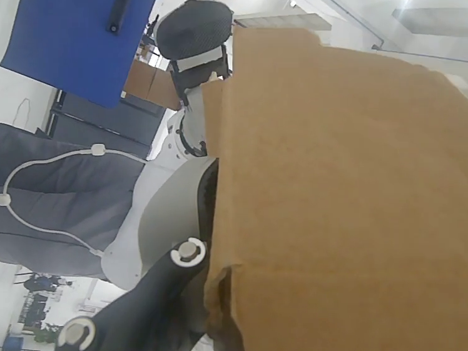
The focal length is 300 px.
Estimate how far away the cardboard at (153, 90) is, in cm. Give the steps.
Actual span ≈ 8.1 cm
Endpoints: (150, 101), (161, 70)
Span in pixels = √((161 − 150)² + (101 − 70)²) = 33 px
Distance from the camera = focal length × actual span ÷ span in pixels = 300 × 8.1 ÷ 33 = 73.6 cm
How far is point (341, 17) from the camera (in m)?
5.444
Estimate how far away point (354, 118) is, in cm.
9.8
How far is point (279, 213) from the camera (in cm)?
7.2
